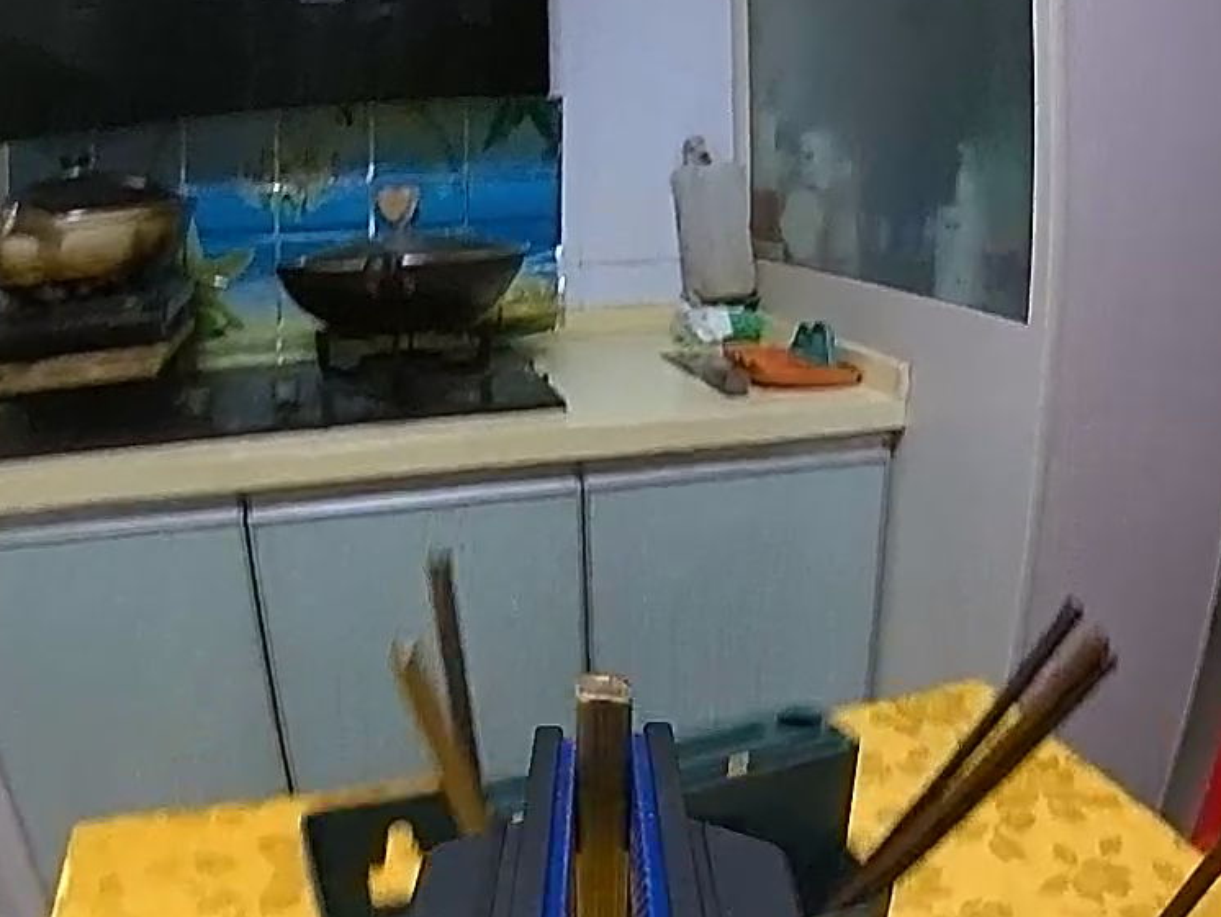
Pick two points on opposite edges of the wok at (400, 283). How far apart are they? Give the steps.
Real span ≈ 28.4 cm
Edge pixels: (286, 291), (515, 276)
Apparent span = √((515 - 286)² + (291 - 276)²) = 229 px
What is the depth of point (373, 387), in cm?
124.6
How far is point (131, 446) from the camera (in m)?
1.041
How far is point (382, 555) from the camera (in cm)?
107.4
